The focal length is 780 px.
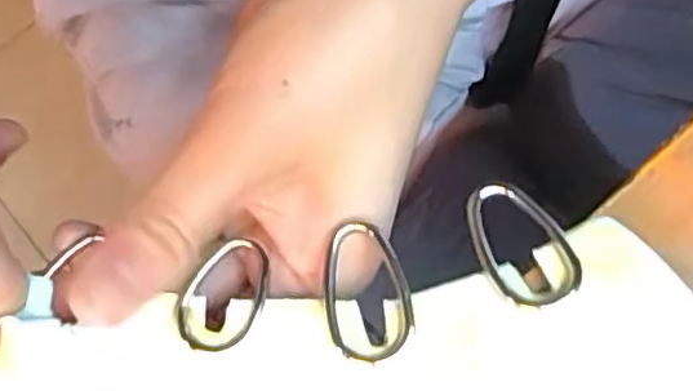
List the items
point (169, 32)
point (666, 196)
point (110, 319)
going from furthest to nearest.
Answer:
point (169, 32) > point (666, 196) > point (110, 319)

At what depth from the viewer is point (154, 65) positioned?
380 mm

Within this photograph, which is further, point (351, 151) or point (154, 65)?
point (154, 65)

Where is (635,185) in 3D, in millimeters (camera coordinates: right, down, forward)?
(69, -2, 190)

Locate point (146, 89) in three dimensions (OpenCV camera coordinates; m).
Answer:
(-0.101, -0.053, 0.388)

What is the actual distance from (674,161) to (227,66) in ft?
0.356

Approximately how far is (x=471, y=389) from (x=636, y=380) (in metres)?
0.035

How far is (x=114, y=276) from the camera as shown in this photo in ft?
0.541

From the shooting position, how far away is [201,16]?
36.0 centimetres

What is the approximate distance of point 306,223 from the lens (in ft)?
0.612

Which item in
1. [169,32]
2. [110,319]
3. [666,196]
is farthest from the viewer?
[169,32]

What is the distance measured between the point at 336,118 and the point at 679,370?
0.092 meters

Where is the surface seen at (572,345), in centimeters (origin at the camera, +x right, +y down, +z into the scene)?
(5.0, 3.3, 17.6)

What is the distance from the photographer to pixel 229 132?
172 mm

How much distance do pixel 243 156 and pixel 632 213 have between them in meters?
0.092

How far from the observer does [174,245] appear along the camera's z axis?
0.171 meters

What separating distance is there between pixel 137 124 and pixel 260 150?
0.793 ft

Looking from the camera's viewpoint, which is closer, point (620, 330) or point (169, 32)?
point (620, 330)

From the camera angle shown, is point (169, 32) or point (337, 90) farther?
point (169, 32)

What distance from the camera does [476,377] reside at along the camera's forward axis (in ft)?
0.569

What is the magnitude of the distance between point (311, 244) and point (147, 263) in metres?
0.040

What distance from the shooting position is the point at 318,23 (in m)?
0.171

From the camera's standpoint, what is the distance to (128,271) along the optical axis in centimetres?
16.5
